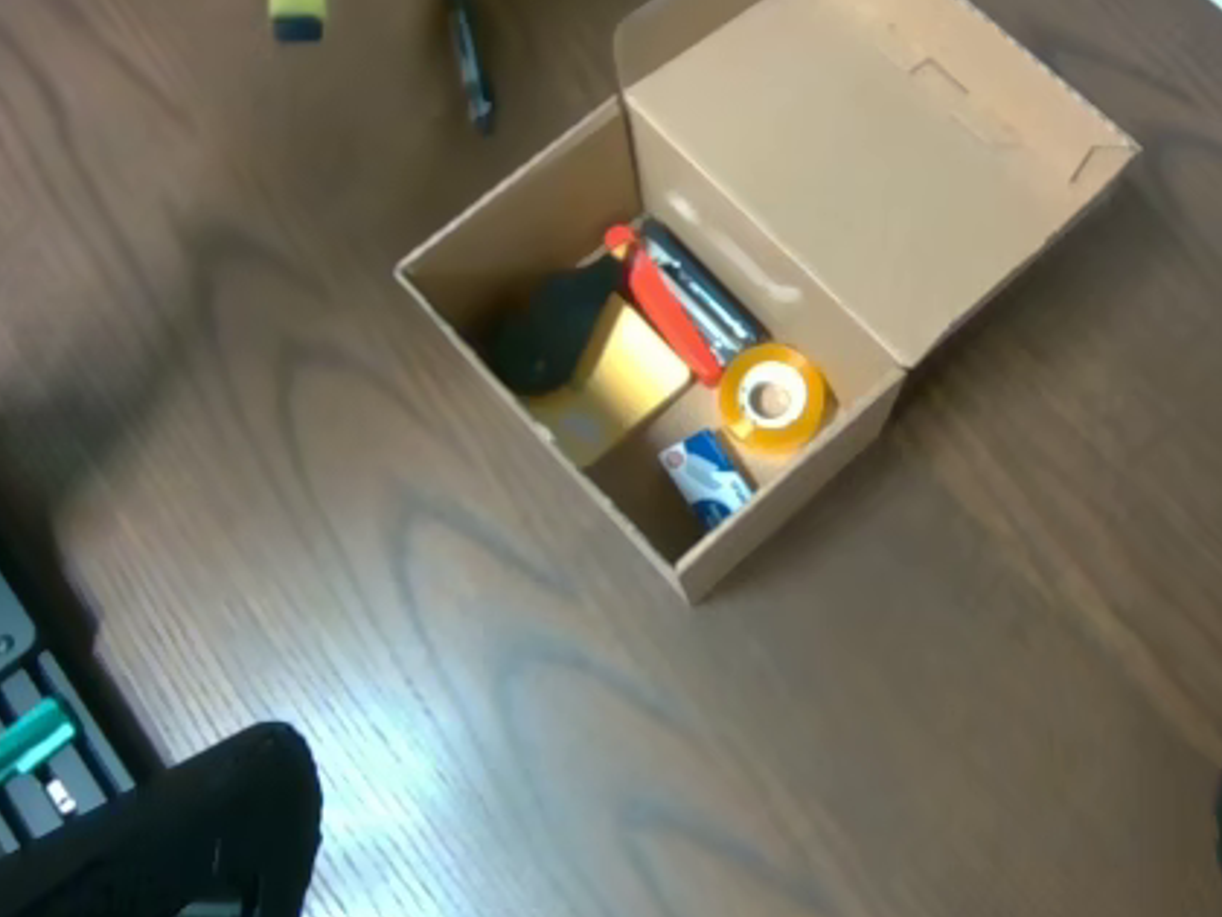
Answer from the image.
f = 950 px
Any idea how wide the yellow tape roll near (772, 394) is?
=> roughly 5.4 cm
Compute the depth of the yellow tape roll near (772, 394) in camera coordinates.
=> It's 50.2 cm away.
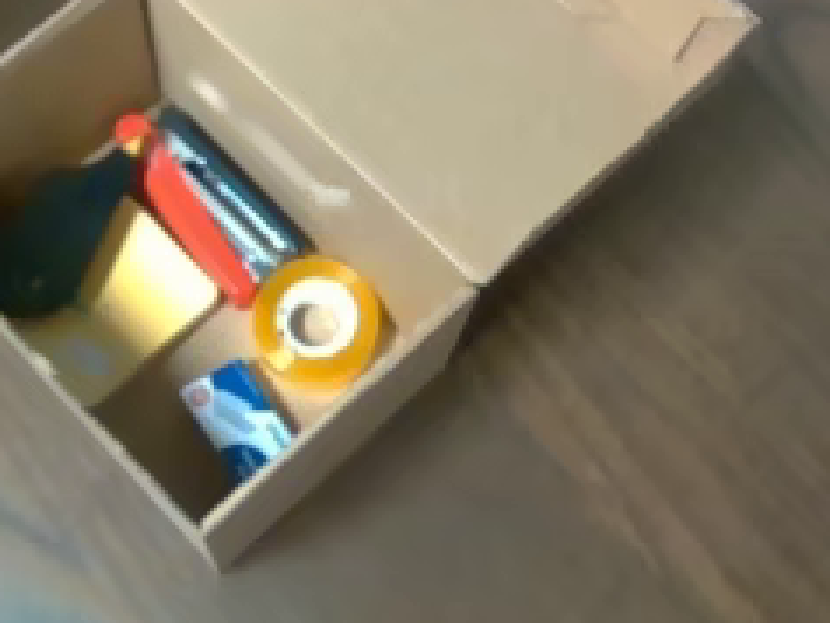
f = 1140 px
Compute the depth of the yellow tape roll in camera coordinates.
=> It's 50.0 cm away.
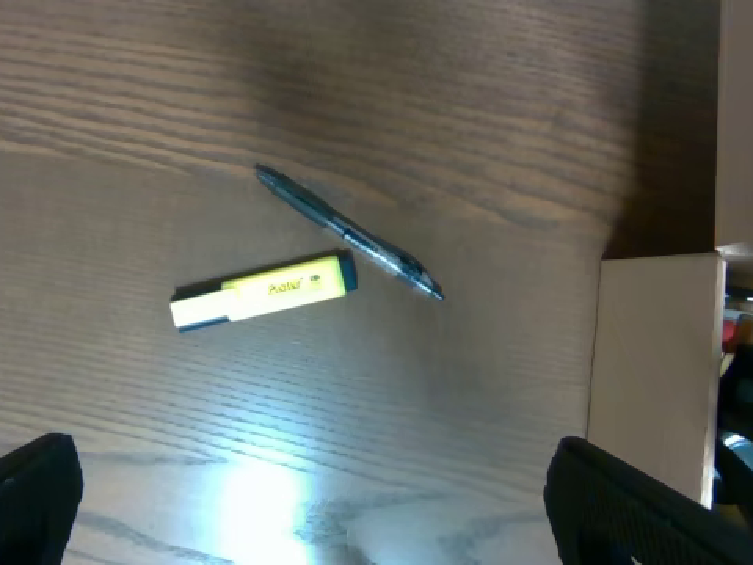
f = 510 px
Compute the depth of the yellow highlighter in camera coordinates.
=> It's 31.7 cm away.
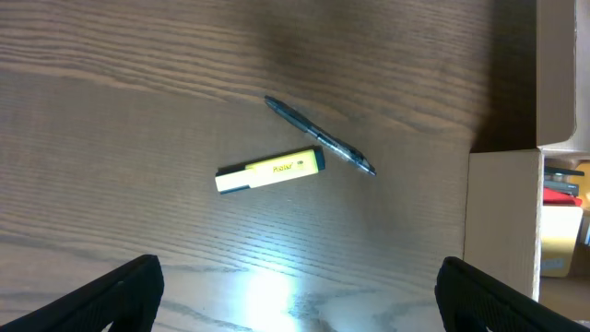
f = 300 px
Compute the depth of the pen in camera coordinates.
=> It's 32.3 cm away.
